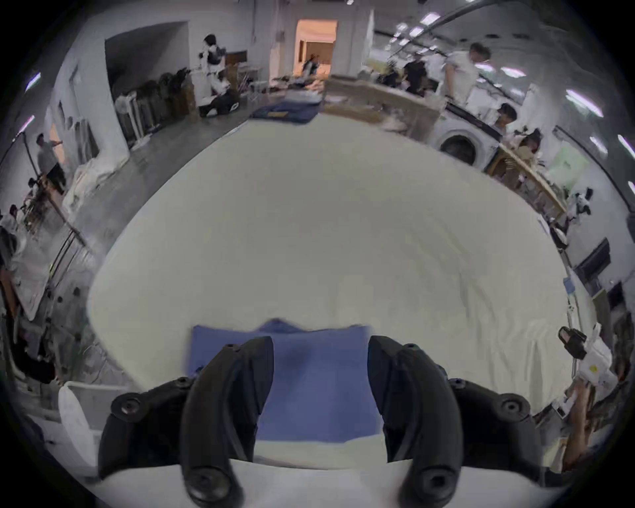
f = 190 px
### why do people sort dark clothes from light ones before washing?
so dye from the dark clothes doesn't bleed onto the light ones.

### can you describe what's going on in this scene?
a black two-fingered gripper is held over a piece of blue fabric on a big pale table. behind it is a busy indoor workspace with several people, a front-loading washing machine and bright ceiling lights. there's also a lit doorway at the back and an arched opening on the left.

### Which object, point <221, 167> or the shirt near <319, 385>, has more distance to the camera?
The farther one is point <221, 167>.

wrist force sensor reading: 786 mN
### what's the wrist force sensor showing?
786 mN

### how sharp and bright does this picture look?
it's a bit soft and grainy, with dark corners and bright ceiling lights in the background.

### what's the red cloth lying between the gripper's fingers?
it's blue, not red

